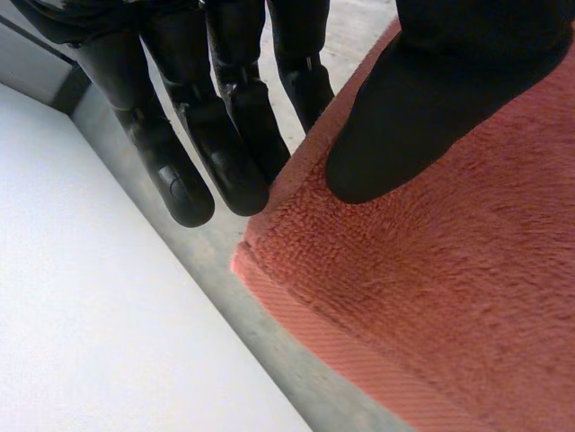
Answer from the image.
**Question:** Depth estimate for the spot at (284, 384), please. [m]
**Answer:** 0.60

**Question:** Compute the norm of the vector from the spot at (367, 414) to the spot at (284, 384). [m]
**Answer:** 0.14

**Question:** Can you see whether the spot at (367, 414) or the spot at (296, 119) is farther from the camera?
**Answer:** spot at (296, 119)

